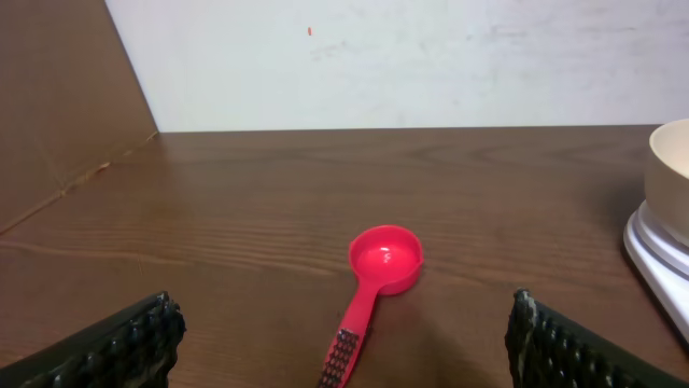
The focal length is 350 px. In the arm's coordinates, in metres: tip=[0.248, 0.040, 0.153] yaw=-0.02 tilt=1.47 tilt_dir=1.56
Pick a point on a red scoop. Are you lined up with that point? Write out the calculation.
Red scoop: pixel (385, 258)
Going straight down, the gripper lands: below the image
Offset right in the image ≈ 0.021 m
Offset up in the image ≈ 0.182 m
Image right, in the arm's axes = (cos(yaw), sin(yaw)) = (cos(-0.02), sin(-0.02)) = (1.000, -0.020)
Image up, in the arm's axes = (-sin(yaw), cos(yaw)) = (0.020, 1.000)
Move = offset right × image right + offset up × image up = 0.021 × (1.000, -0.020) + 0.182 × (0.020, 1.000) = (0.025, 0.182) m
New position = tip + move = (0.248, 0.040) + (0.025, 0.182) = (0.273, 0.222) m
Distance to move = √(0.025² + 0.182²) = 0.184 m
Lined up (within 0.02 m)? 0.184 ≥ 0.02, so no
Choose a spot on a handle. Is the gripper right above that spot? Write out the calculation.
Handle: pixel (342, 351)
Going straight down, the gripper lands: below the image
Offset right in the image ≈ -0.018 m
Offset up in the image ≈ 0.088 m
Image right, in the arm's axes = (cos(yaw), sin(yaw)) = (cos(-0.02), sin(-0.02)) = (1.000, -0.020)
Image up, in the arm's axes = (-sin(yaw), cos(yaw)) = (0.020, 1.000)
Move = offset right × image right + offset up × image up = -0.018 × (1.000, -0.020) + 0.088 × (0.020, 1.000) = (-0.016, 0.088) m
New position = tip + move = (0.248, 0.040) + (-0.016, 0.088) = (0.232, 0.128) m
Distance to move = √((-0.016)² + 0.088²) = 0.089 m
Lined up (within 0.02 m)? 0.089 ≥ 0.02, so no
